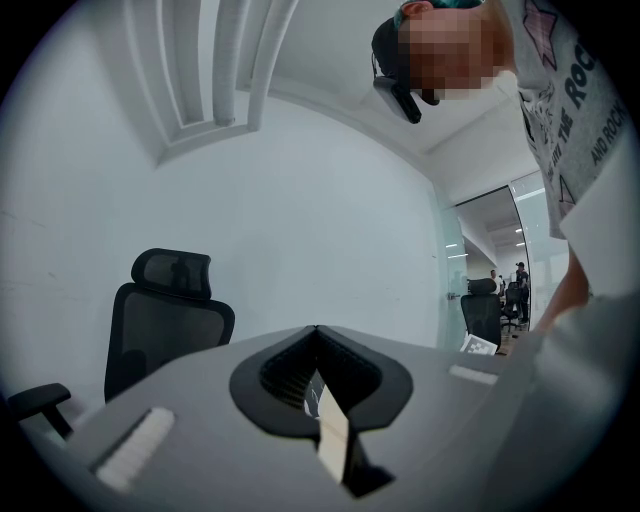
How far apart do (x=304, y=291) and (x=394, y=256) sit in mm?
772

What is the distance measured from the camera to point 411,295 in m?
1.138

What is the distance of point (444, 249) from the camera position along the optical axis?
61.07 inches

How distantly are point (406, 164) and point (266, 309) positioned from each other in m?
2.109

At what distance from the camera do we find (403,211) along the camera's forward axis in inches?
50.64

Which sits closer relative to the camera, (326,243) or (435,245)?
(326,243)

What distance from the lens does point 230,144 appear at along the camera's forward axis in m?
0.739

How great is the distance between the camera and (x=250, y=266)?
2.268 feet

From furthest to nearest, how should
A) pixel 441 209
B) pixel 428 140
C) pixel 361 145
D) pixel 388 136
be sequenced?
pixel 428 140 → pixel 388 136 → pixel 441 209 → pixel 361 145

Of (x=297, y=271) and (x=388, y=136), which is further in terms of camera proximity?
(x=388, y=136)

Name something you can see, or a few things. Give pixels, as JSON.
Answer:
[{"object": "black office chair", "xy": [165, 320]}]

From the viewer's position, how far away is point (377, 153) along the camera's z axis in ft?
4.329

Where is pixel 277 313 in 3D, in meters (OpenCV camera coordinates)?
(-0.203, 0.298, 0.701)

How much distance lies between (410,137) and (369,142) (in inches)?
70.83

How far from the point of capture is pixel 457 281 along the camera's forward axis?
149.9cm

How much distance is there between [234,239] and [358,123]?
6.950 feet

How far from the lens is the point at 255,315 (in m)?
0.658

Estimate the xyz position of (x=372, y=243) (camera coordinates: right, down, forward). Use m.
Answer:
(0.382, -0.070, 1.037)
